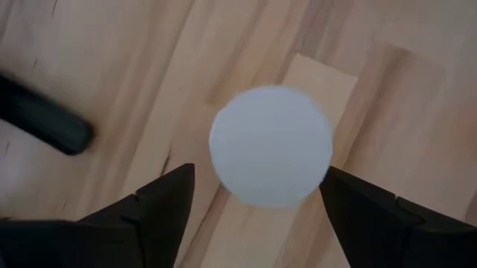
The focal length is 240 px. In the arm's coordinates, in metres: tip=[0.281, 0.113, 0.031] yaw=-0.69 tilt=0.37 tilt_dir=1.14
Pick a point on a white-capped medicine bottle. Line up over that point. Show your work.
White-capped medicine bottle: pixel (271, 145)
Spot straight below the gripper: (262, 178)
Gap right in the picture ≈ 0.004 m
Gap up in the picture ≈ 0.016 m
Picture right, in the arm's axes = (cos(yaw), sin(yaw)) = (cos(-0.69), sin(-0.69)) = (0.771, -0.637)
Picture up, in the arm's axes = (-sin(yaw), cos(yaw)) = (0.637, 0.771)
Move = gap right * picture right + gap up * picture up = 0.004 * (0.771, -0.637) + 0.016 * (0.637, 0.771) = (0.013, 0.010) m
Goal = tip + move = (0.281, 0.113) + (0.013, 0.010) = (0.294, 0.123) m
Length of the move = sqrt(0.013^2 + 0.010^2) = 0.016 m
Already lined up (within 0.02 m)? 0.016 < 0.02, so yes
